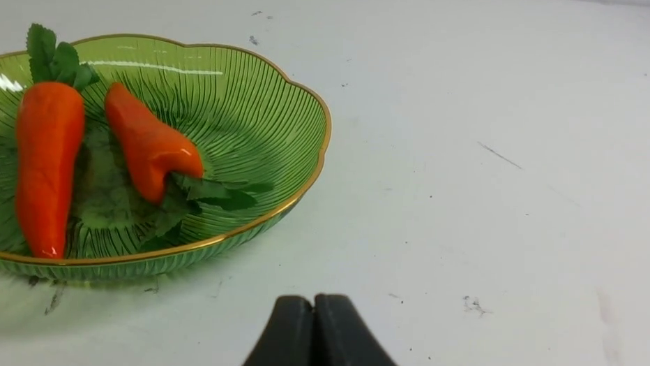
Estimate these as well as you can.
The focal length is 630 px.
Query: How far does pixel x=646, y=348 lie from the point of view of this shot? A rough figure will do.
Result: 31 centimetres
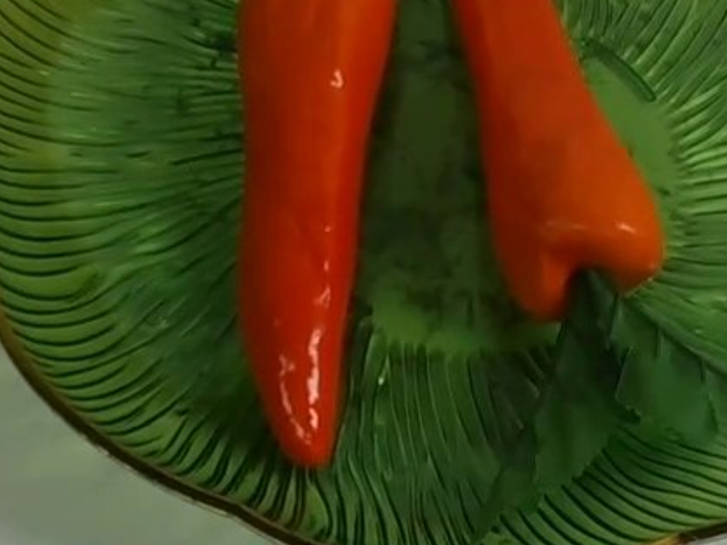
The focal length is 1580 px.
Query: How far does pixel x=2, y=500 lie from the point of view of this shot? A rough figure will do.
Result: 37 centimetres
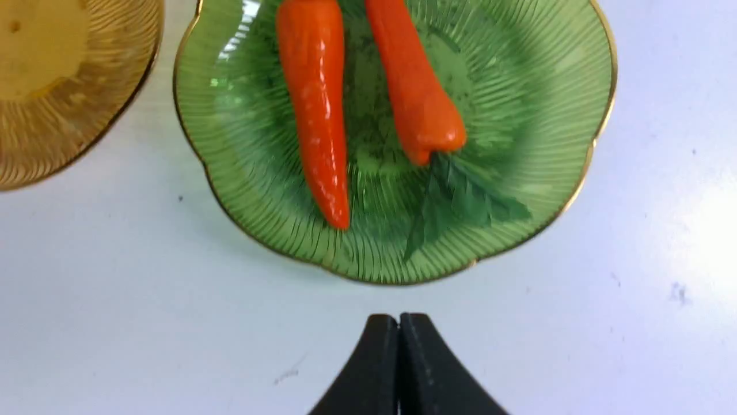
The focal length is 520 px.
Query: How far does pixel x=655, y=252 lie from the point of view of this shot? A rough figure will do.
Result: 31 centimetres
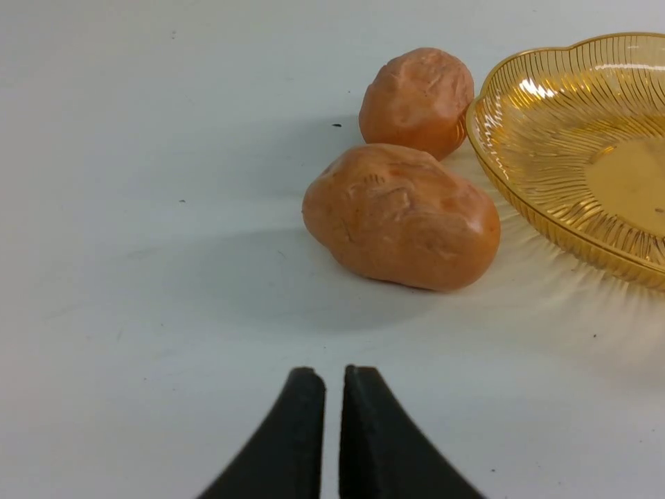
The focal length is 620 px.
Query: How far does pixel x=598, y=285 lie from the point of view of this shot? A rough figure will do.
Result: 31 centimetres
